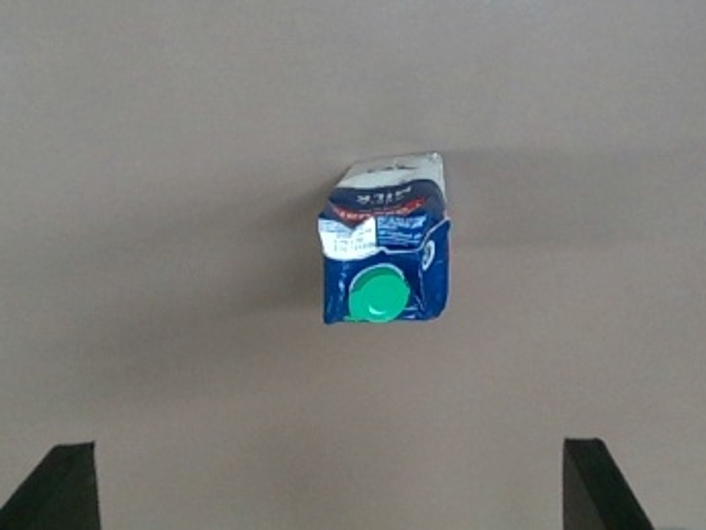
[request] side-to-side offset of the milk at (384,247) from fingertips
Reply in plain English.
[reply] Seen from the wrist camera, the milk at (384,247) is offset from the fingertips by 1.5 cm right.
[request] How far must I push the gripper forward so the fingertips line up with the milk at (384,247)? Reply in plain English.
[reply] Counting only the direction the gripper points, the milk at (384,247) is ahead of the jaw tips by 27.6 cm.
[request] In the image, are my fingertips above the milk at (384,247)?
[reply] No.
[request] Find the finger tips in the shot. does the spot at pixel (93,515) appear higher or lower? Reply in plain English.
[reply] The spot at pixel (93,515) is lower in the shot.
